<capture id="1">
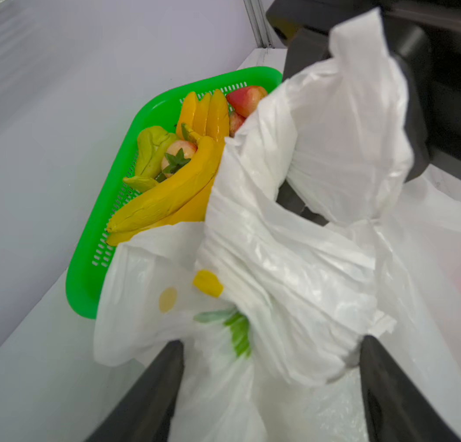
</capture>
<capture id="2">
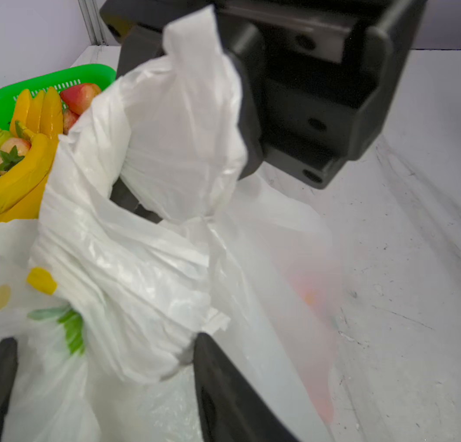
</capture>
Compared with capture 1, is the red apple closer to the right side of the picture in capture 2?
No.

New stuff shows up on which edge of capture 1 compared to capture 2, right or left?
Left.

